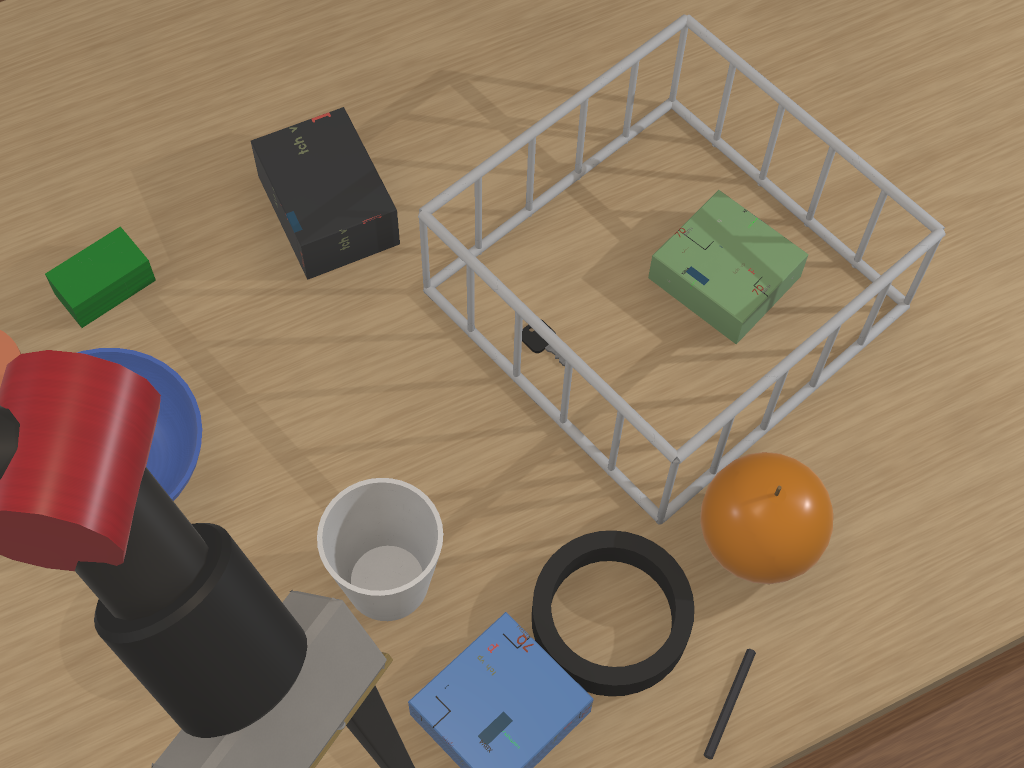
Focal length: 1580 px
Depth estimate for point (x=591, y=125), please. Roughly is fine. -> Roughly 1.15 m from the viewpoint.
distance camera point (x=693, y=673)
Roughly is fine. -> Around 0.97 m.
distance from camera to the box at (x=500, y=701)? Roughly is fine. -> It's 0.92 m away.
How far apart are the box at (x=500, y=701) and the block at (x=101, y=277) in real space, point to point? Roughly is fine. -> They're about 0.39 m apart.
Check: the block at (x=101, y=277) nearer than 2 m to camera? -> yes
What distance separates the cup at (x=381, y=546) from the camera? Roughly is fine. -> 0.99 m from the camera.
